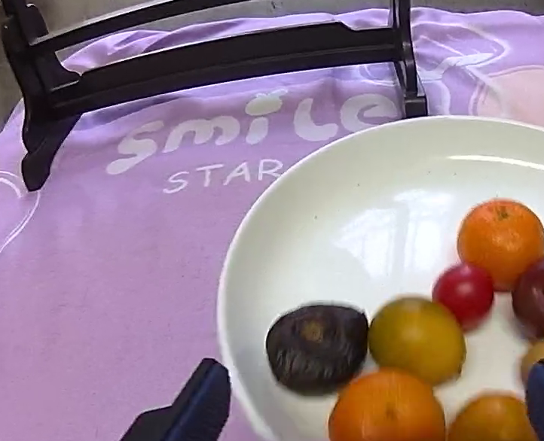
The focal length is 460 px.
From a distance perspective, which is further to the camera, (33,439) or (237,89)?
(237,89)

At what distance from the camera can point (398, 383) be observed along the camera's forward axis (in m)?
0.153

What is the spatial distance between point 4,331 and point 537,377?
0.301m

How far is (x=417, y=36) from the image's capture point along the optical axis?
0.436 metres

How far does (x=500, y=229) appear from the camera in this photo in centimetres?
19.8

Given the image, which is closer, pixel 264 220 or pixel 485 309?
pixel 485 309

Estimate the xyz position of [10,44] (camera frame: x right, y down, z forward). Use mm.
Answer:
(-250, -160, 357)

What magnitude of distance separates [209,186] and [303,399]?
6.78 inches

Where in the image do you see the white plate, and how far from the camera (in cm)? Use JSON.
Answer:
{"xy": [459, 158], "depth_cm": 27.6}

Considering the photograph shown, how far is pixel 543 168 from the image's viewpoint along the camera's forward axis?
0.838 ft

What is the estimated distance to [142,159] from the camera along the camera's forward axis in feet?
1.197

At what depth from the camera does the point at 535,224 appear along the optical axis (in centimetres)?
19.7

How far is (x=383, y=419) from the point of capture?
0.479 ft

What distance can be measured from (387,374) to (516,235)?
3.77 inches

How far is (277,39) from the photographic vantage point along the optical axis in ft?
1.225

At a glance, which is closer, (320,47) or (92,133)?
(320,47)

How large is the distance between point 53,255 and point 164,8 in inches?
8.31

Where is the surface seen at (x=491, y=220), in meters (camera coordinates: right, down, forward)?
(0.103, -0.001, 0.202)
